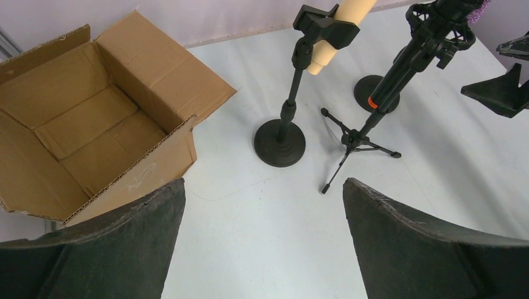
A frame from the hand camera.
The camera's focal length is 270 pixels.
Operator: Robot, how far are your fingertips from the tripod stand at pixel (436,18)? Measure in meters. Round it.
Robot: 0.36m.
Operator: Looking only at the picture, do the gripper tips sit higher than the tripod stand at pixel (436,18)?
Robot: No.
